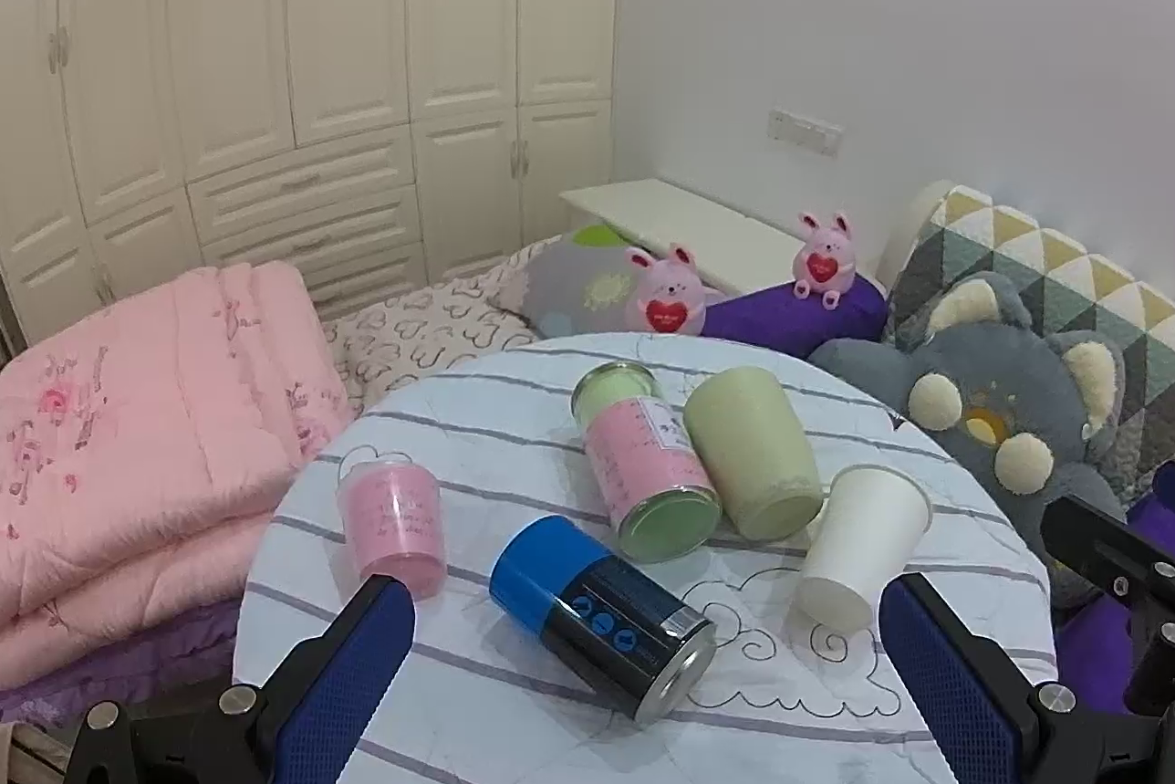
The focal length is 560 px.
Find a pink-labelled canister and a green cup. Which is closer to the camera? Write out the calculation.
Pink-labelled canister: pixel (662, 502), depth ~ 31.8 cm
Green cup: pixel (748, 436), depth ~ 35.8 cm
Compare the depths: 31.8 < 35.8
Closer: pink-labelled canister
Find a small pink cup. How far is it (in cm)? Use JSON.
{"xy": [389, 498], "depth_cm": 30.2}
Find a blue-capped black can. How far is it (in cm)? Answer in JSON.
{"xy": [611, 621], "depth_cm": 25.0}
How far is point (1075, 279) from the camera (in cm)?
75.0
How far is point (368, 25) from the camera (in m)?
1.281
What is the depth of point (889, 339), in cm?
100.9
